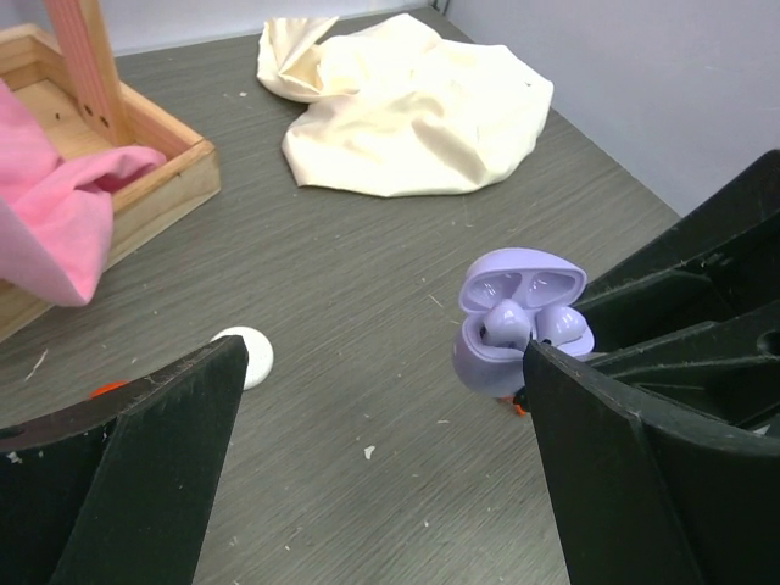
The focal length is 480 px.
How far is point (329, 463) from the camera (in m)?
0.337
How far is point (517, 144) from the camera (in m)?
0.549
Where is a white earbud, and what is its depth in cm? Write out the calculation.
Location: (562, 326)
Opposite edges: (536, 326), (586, 326)
Span in the image = 586 - 536 = 50 px
Physical span ≈ 1.7 cm
Distance = focal length * physical span / span in the image = 480 * 1.7 / 50 = 16.3 cm
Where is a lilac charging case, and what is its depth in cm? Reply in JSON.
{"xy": [538, 279], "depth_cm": 15.9}
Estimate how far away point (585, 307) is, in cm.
17.6
